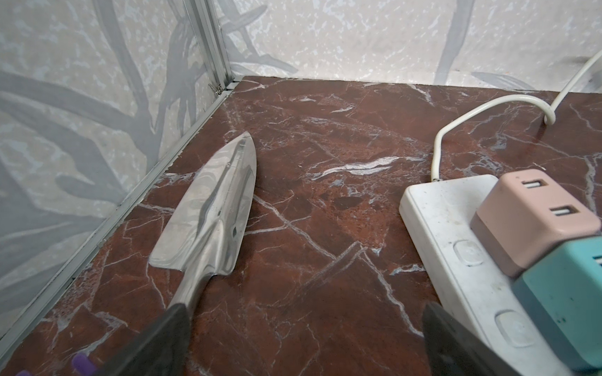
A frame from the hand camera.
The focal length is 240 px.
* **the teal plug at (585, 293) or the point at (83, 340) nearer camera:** The teal plug at (585, 293)
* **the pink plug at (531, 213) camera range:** 11.7 cm
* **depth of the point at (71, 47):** 24.3 cm
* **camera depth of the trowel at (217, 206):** 20.7 cm
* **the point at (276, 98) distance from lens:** 36.0 cm
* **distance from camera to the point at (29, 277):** 23.4 cm
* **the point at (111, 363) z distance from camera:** 6.7 cm
